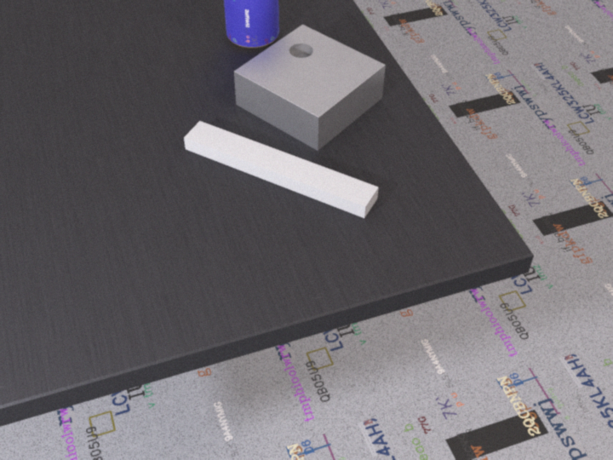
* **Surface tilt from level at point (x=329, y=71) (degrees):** 0°
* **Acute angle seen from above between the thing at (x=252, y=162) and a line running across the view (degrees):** 28°
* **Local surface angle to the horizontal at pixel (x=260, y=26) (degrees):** 90°
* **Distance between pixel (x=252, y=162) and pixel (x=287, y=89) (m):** 0.09 m
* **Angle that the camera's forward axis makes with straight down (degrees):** 42°
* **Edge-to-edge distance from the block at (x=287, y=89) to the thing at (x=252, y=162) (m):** 0.04 m
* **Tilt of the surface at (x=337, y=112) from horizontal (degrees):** 90°
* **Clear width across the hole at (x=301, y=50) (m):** 0.03 m
